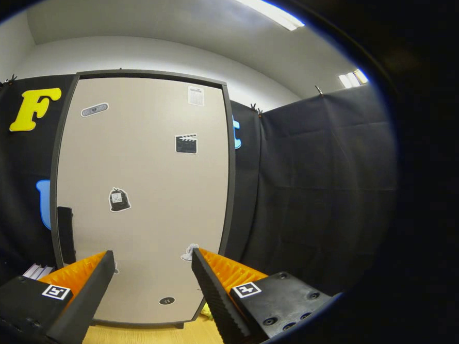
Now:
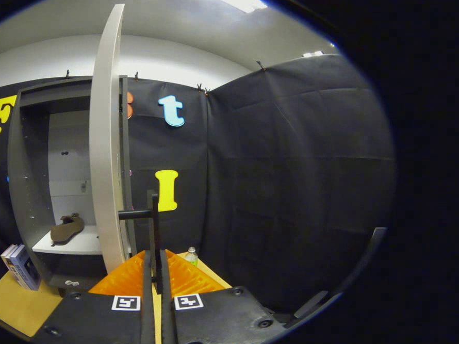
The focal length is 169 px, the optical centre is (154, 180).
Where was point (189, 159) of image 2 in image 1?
[243, 185]
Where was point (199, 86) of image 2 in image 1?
[252, 106]
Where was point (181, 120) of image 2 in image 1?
[239, 142]
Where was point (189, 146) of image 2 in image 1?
[243, 170]
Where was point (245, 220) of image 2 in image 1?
[287, 251]
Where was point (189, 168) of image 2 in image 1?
[240, 195]
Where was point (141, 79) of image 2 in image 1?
hidden
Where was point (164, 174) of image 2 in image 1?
hidden
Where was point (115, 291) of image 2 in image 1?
on the gripper
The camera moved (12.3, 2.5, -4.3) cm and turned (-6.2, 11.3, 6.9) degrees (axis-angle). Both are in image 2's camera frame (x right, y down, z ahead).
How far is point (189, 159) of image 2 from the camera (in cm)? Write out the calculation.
Match in image 1: (243, 185)
Lens distortion: too large to triangulate
Depth ≈ 114.0 cm
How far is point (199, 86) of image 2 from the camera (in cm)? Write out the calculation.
Match in image 1: (252, 106)
Lens distortion: too large to triangulate
Depth ≈ 113.7 cm
